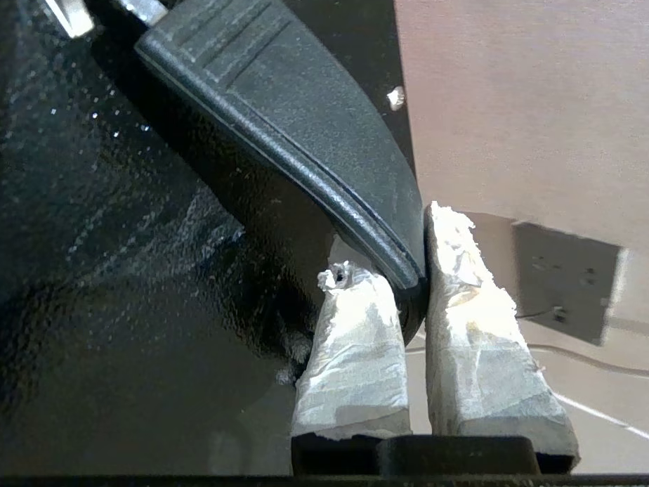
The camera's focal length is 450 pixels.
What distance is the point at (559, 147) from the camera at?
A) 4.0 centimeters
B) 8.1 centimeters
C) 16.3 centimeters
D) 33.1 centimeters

D) 33.1 centimeters

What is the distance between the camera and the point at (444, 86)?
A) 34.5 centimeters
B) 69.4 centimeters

A) 34.5 centimeters

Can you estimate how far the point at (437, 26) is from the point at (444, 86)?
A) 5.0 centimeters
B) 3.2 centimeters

A) 5.0 centimeters

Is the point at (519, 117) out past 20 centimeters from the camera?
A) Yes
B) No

A) Yes

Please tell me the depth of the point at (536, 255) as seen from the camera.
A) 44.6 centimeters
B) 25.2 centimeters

A) 44.6 centimeters

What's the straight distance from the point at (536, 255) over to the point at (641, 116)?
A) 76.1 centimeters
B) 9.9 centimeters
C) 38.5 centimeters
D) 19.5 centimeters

D) 19.5 centimeters

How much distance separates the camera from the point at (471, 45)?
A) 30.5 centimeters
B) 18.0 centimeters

A) 30.5 centimeters

